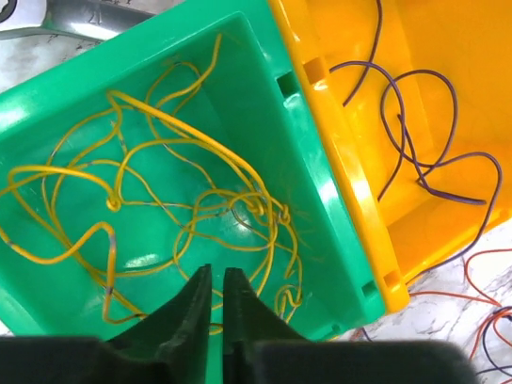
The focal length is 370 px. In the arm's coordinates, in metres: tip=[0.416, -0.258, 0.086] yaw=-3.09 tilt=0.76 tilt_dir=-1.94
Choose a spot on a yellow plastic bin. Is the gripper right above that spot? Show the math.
Yellow plastic bin: pixel (480, 46)
Spot straight below the gripper: (187, 246)
Offset right in the picture ≈ 0.121 m
Offset up in the picture ≈ 0.096 m
Picture right, in the arm's axes = (cos(yaw), sin(yaw)) = (cos(-3.09), sin(-3.09)) = (-0.999, -0.052)
Picture up, in the arm's axes = (-sin(yaw), cos(yaw)) = (0.052, -0.999)
Move = offset right * picture right + offset up * picture up = 0.121 * (-0.999, -0.052) + 0.096 * (0.052, -0.999) = (-0.116, -0.102) m
New position = tip + move = (0.416, -0.258) + (-0.116, -0.102) = (0.300, -0.360) m
Length of the move = sqrt((-0.116)^2 + (-0.102)^2) = 0.154 m
Lined up (within 0.02 m)? 0.154 >= 0.02, so no
